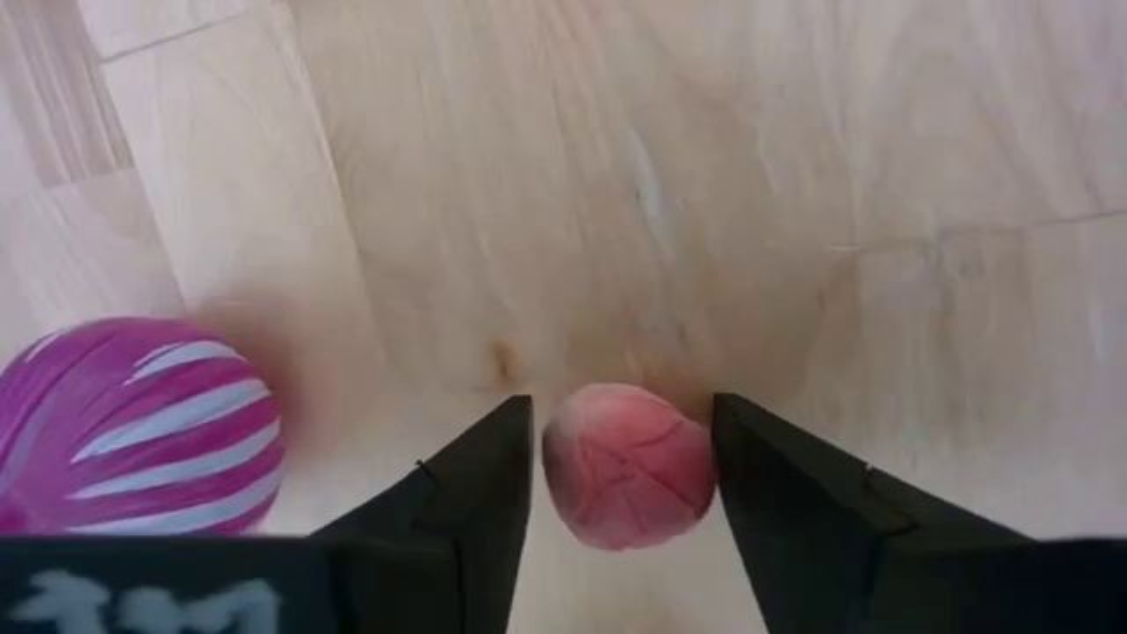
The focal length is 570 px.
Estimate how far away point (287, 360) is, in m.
0.13
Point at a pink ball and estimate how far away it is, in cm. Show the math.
Position in the image: (627, 451)
Edge pixels: (547, 481), (709, 446)
Size in pixels = sqrt((709 - 547)^2 + (481 - 446)^2) = 166 px
Real size ≈ 2.9 cm
Distance = focal length * real size / size in pixels = 570 * 2.9 / 166 = 10.0 cm
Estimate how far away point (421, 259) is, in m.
0.12
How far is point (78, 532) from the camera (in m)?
0.10
